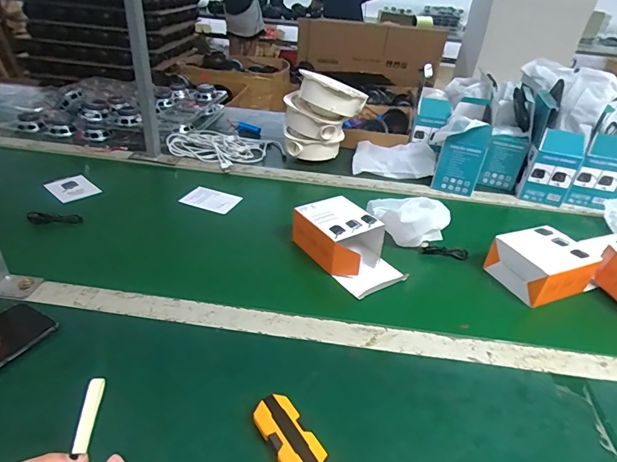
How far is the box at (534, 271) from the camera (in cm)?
60.5
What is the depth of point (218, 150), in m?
0.940
